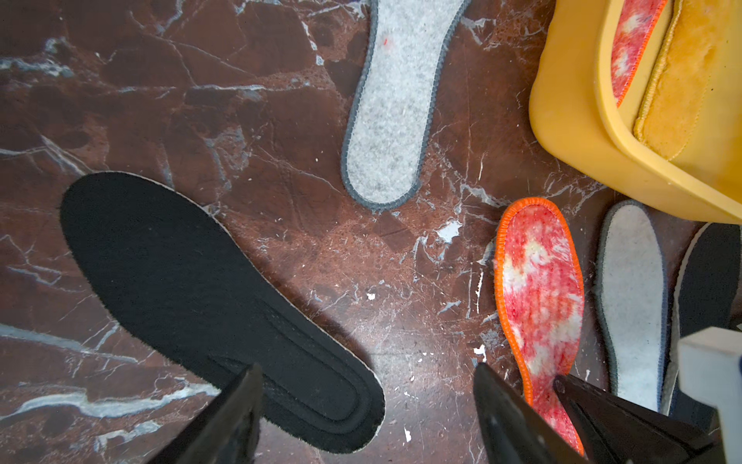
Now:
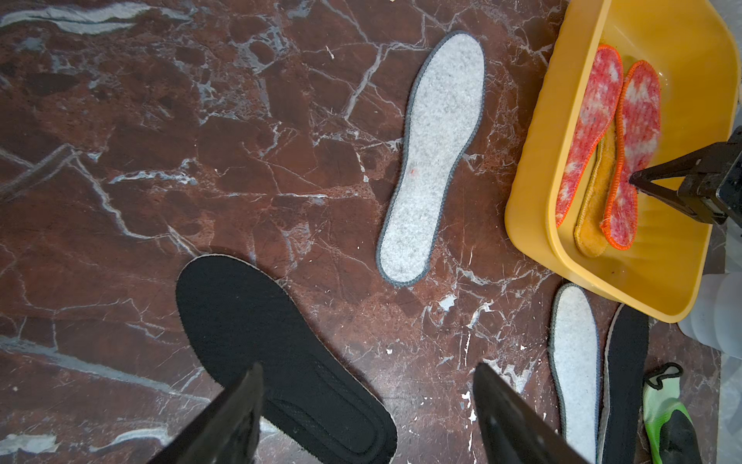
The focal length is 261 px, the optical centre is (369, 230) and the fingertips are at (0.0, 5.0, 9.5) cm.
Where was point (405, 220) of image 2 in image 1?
[381, 116]
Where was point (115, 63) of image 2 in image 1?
out of view
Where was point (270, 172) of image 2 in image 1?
[177, 55]
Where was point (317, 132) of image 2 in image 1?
out of view
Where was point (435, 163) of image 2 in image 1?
[420, 30]
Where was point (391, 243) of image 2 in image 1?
[362, 149]
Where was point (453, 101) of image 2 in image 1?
out of view
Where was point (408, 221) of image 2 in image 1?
[385, 117]
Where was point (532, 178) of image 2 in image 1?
[569, 32]
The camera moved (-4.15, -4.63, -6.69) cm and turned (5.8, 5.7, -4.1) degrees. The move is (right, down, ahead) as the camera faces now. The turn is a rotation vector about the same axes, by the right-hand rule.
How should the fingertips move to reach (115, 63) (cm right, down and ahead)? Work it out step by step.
Same point in image 1: out of view, so can't triangulate
Estimated depth ≈ 19.0 cm
Right of the camera ≈ -18.6 cm
Down from the camera ≈ -11.4 cm
Offset = (right, down, depth) - fingertips = (-18.6, -11.4, 19.0) - (0.0, 5.0, 9.5) = (-18.6, -16.4, 9.5) cm
Is that point where the fingertips would close? no
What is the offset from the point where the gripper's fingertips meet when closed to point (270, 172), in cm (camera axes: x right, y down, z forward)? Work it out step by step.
Same point in image 1: (177, 55)
Lens distortion: small
With the camera's turn undone = (177, 55) rotated by (-5.8, -5.7, 4.1) degrees = (161, 65)
Shift in x = 161 - 270 = -109 px
Pixels from centre = 161 - 369 = -208 px
Depth = (focal length × move right - pixels from centre × move ahead) / shift = (261 × (-4.15) - (-208) × (-6.69)) / (-109) = (-1083.15 - 1391.52) / (-109) = -2474.67 / (-109) = 22.7 cm
Right of the camera ≈ -8.6 cm
Down from the camera ≈ -4.7 cm
Offset = (right, down, depth) - fingertips = (-8.6, -4.7, 22.7) - (0.0, 5.0, 9.5) = (-8.6, -9.7, 13.2) cm
Is that point where the fingertips would close? no
